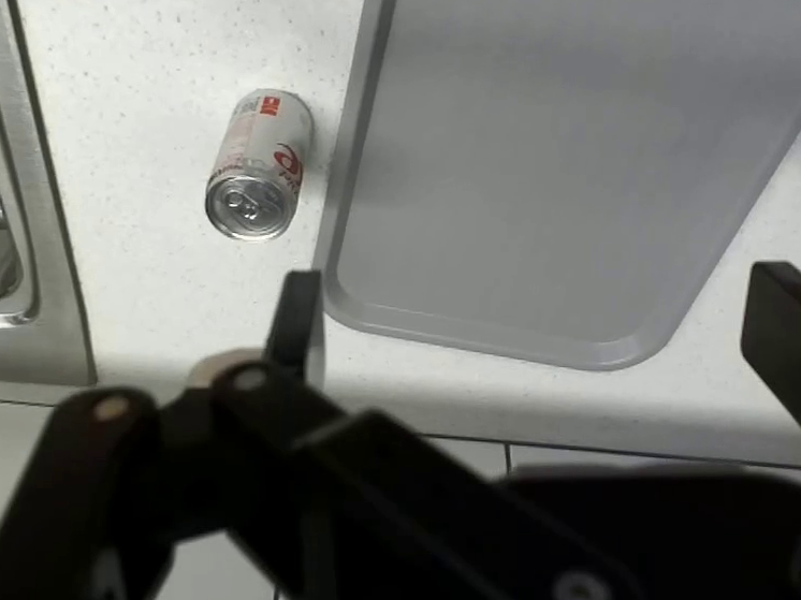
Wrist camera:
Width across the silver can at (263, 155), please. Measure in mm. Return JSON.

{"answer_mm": 54}

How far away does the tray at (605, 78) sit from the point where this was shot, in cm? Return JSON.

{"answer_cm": 52.8}

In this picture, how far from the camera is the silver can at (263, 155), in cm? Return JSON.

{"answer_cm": 48.0}

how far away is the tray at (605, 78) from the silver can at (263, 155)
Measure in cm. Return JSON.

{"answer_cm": 23.4}

